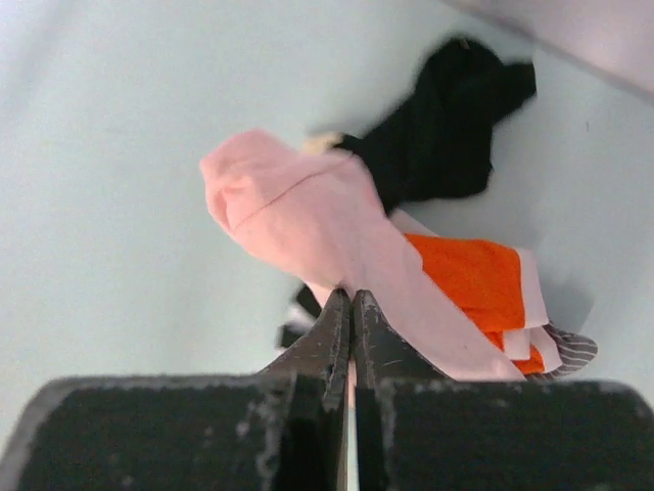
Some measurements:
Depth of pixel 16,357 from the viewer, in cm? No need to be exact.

40 cm.

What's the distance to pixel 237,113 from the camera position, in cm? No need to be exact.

40 cm.

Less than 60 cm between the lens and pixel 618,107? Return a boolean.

True

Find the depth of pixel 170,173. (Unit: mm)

404 mm.

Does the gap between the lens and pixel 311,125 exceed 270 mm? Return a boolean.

True

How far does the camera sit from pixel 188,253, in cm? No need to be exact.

40 cm.

